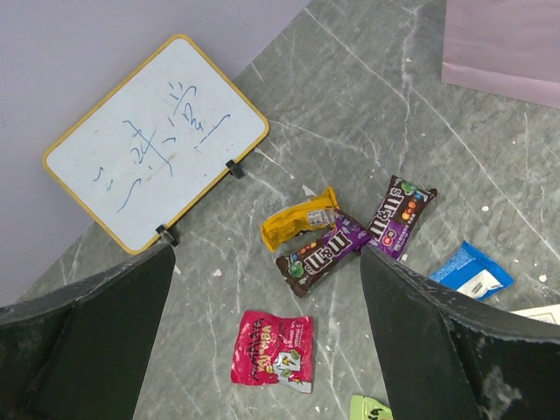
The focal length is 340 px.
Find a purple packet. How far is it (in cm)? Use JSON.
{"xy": [302, 267], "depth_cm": 43.8}
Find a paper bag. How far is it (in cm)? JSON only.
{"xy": [502, 43], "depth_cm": 39.0}
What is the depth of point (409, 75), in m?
0.520
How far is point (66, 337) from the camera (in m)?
0.077
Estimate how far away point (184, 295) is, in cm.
50.7
